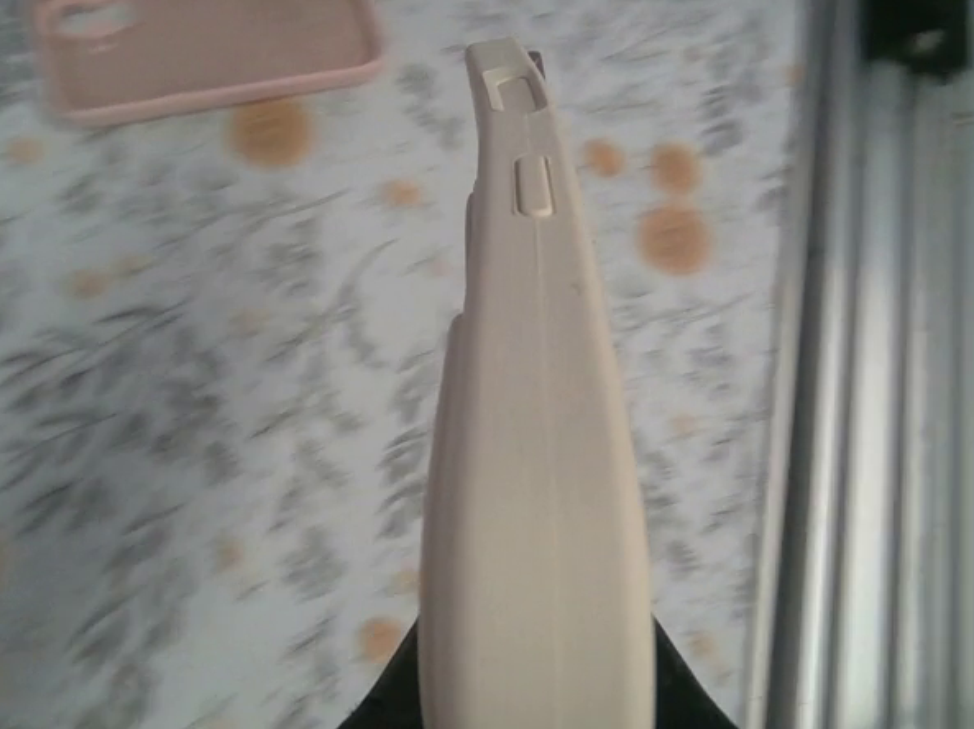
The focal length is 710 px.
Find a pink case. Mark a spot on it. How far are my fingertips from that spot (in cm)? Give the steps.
Where the fingertips would meet: at (535, 603), depth ≈ 9.5 cm
Pink case: at (220, 28), depth ≈ 34.3 cm
Forward = object depth - fingertip depth = 34.3 - 9.5 = 24.8 cm
Right of the fingertips ≈ -14.8 cm
Down from the fingertips ≈ -18.9 cm
Total distance = √(forward² + right² + down²) = √(24.8² + (-14.8)² + (-18.9)²) = 34.5 cm
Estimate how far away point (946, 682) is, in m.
0.323
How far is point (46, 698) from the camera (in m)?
0.258
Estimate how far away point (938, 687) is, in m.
0.321
